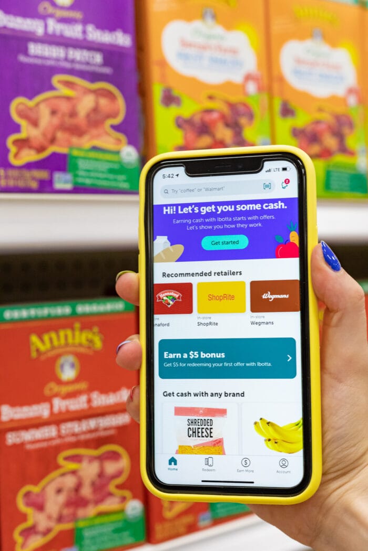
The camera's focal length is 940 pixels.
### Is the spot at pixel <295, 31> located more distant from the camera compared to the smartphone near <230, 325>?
yes

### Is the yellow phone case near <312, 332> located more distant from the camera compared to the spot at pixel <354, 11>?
no

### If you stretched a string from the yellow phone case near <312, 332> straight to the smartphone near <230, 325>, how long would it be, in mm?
approx 35 mm

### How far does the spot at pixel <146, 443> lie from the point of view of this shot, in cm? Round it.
It's roughly 40 cm from the lens.

